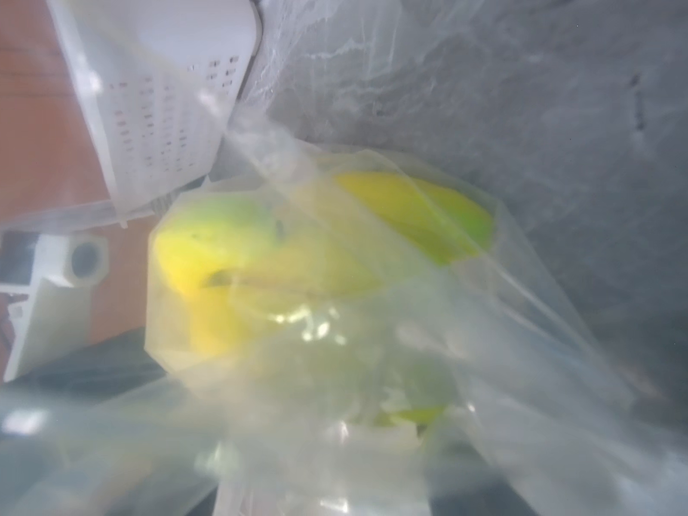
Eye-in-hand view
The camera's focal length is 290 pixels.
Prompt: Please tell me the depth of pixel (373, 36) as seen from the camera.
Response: Roughly 12.7cm

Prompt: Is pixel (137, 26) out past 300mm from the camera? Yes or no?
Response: No

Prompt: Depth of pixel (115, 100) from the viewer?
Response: Roughly 13.8cm

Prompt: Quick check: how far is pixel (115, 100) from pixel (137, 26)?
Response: Roughly 3.6cm

